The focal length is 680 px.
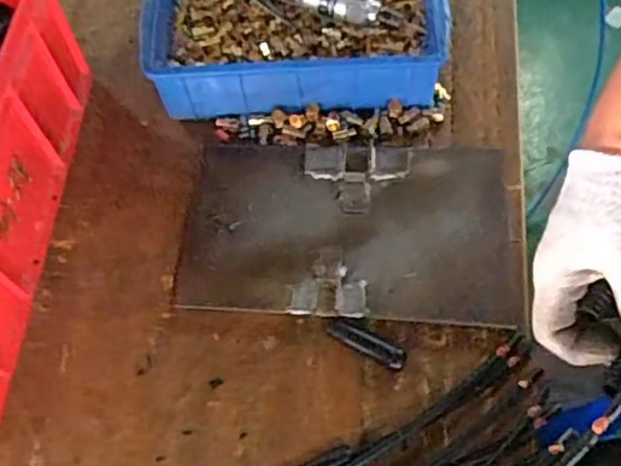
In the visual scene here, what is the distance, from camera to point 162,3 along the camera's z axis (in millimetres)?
718

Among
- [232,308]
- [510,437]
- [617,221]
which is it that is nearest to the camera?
[617,221]

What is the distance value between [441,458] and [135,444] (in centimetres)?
25.1

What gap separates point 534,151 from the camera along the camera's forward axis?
1578 millimetres

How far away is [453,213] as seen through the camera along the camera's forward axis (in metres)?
0.637

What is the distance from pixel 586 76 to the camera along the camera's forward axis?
181.5 centimetres

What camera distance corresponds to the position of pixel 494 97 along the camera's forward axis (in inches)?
27.94

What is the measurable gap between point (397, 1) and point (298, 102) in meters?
0.144

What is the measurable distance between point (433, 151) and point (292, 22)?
201 mm

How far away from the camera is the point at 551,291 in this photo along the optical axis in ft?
1.424

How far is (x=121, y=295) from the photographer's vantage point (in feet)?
2.052

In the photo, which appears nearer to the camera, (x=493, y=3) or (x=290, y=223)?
(x=290, y=223)

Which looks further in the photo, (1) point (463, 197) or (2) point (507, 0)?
(2) point (507, 0)

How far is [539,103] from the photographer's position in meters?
1.615

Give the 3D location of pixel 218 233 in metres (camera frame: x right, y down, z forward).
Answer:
(-0.083, 0.001, 0.624)

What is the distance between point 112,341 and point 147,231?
112 millimetres

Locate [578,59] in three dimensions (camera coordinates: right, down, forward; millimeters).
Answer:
(730, -472, 1815)

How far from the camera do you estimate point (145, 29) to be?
2.228ft

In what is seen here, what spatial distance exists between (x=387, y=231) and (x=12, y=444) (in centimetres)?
36.6

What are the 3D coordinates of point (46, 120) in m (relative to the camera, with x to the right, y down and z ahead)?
(-0.245, -0.105, 0.643)

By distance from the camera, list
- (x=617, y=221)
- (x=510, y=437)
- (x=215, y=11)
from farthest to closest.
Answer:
(x=215, y=11), (x=510, y=437), (x=617, y=221)

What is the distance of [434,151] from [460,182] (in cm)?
4.1

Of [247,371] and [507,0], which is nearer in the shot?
[247,371]
